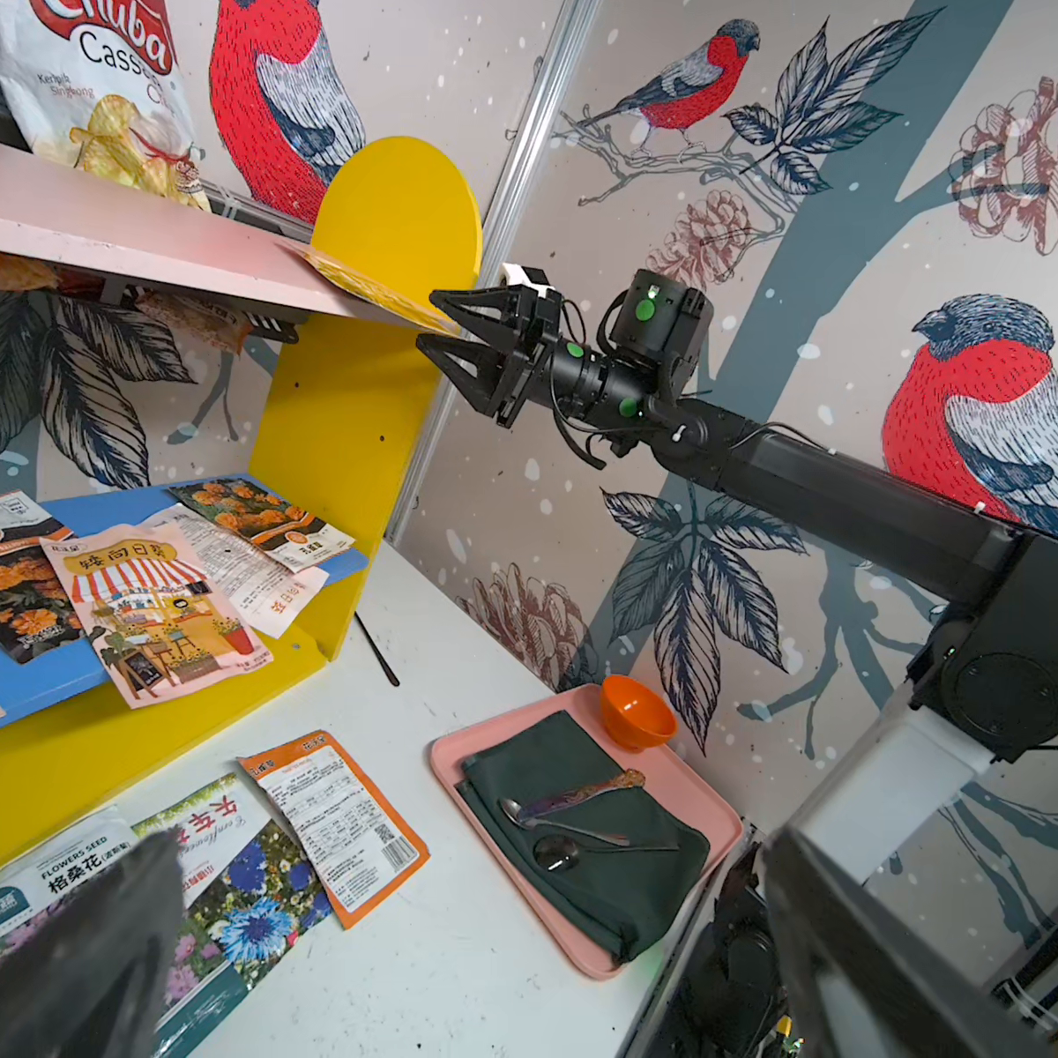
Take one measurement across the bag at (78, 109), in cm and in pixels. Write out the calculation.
Physical size ≈ 14.6 cm
Edge pixels: (18, 125), (182, 84)
Size in pixels = √((182 − 18)² + (125 − 84)²) = 169 px
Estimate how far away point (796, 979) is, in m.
0.086
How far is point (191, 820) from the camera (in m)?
0.491
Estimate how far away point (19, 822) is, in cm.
43.3
